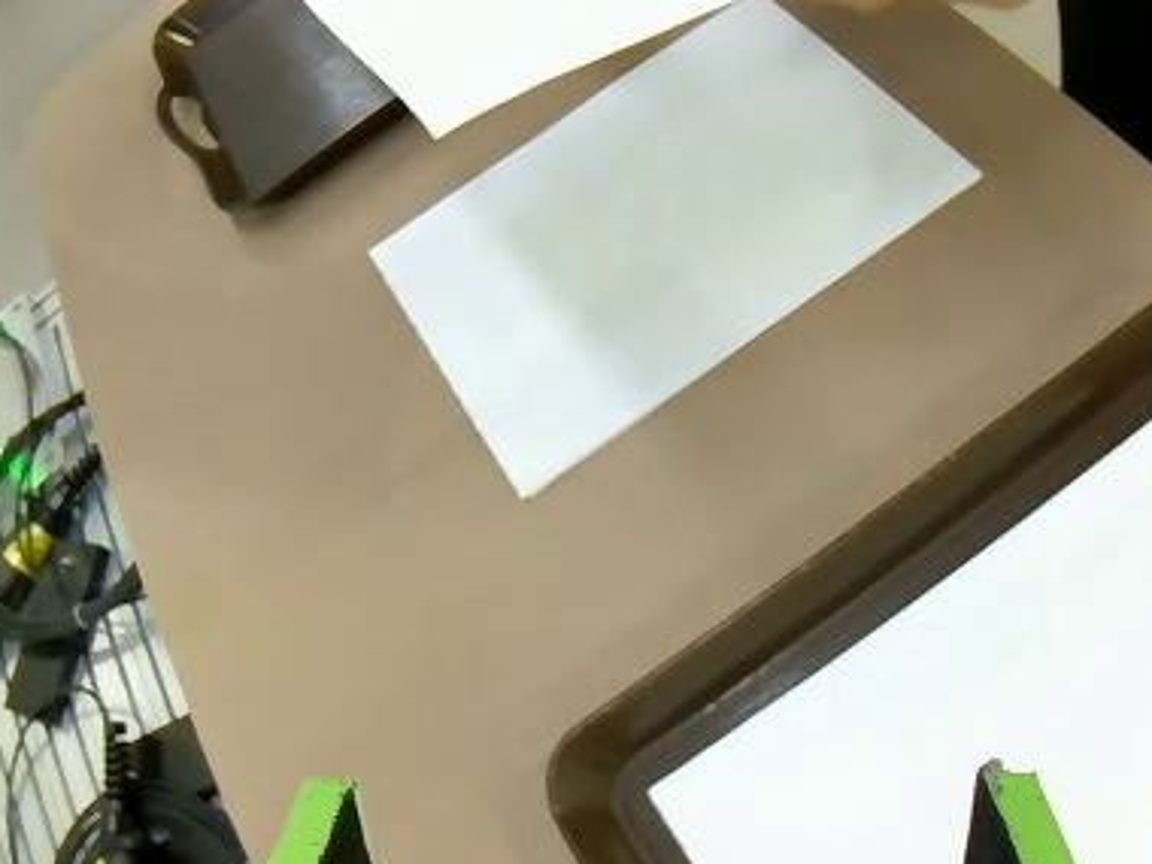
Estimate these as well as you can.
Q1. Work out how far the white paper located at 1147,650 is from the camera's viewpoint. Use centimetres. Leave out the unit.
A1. 43.7

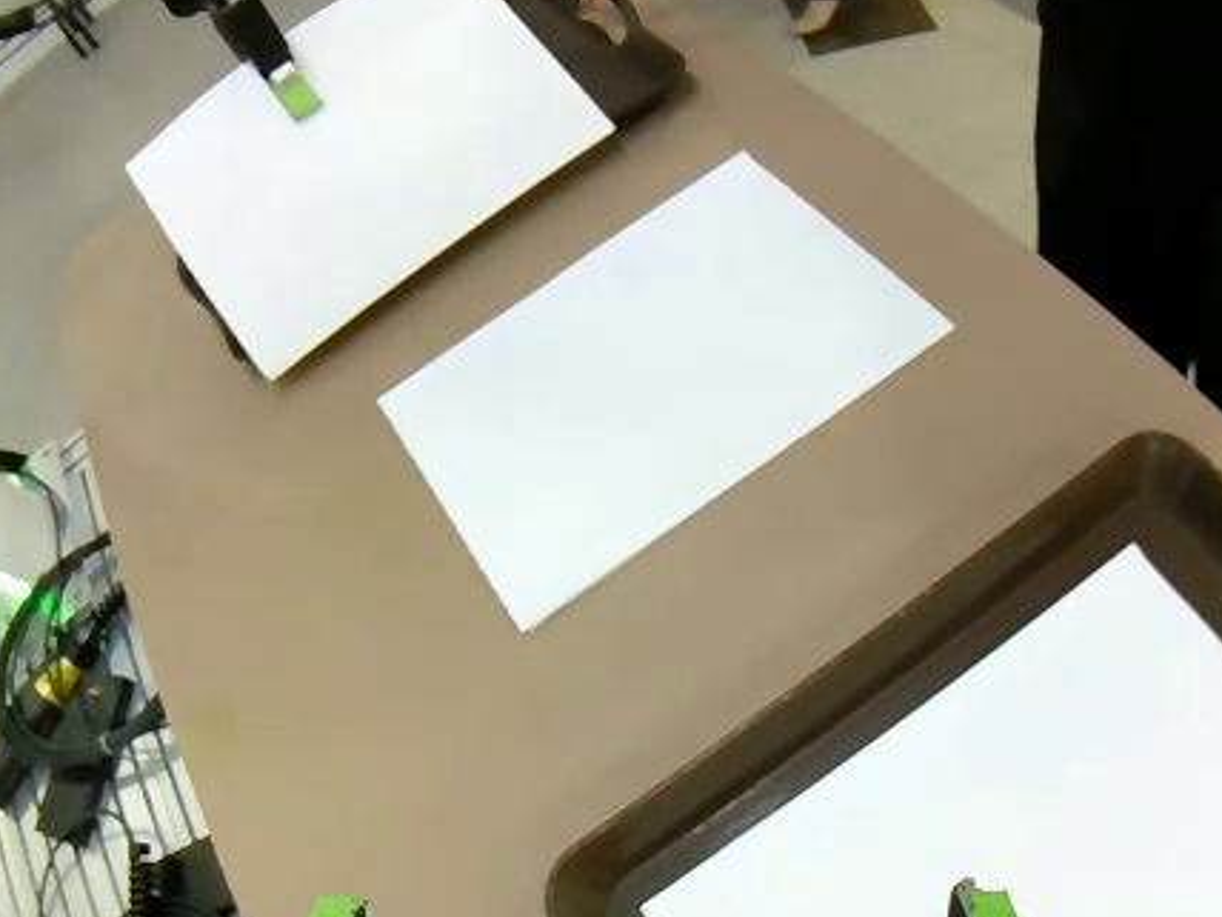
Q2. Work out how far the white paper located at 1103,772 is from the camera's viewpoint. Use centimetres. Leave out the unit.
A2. 43.8

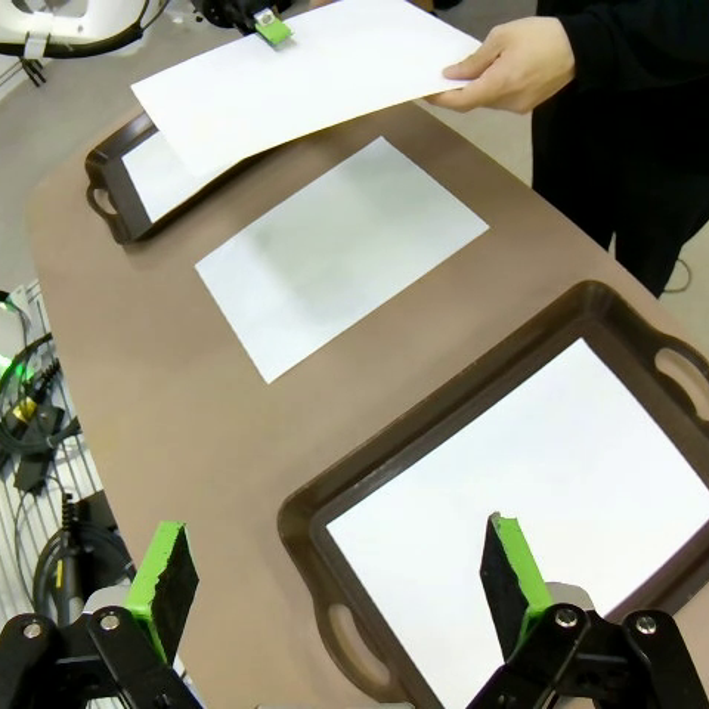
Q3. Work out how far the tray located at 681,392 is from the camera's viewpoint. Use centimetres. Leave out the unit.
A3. 42.4

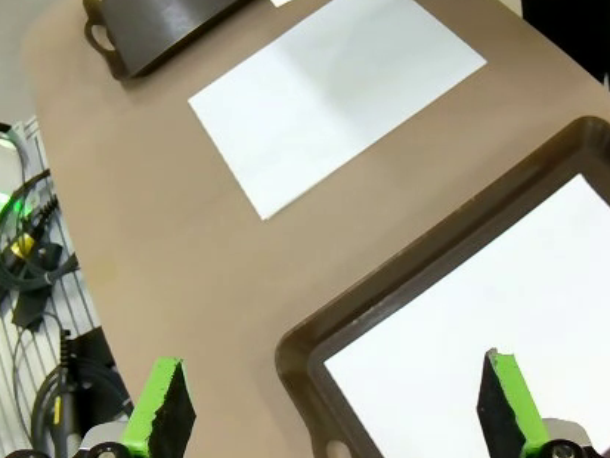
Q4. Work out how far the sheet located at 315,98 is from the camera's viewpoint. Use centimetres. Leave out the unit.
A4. 60.0

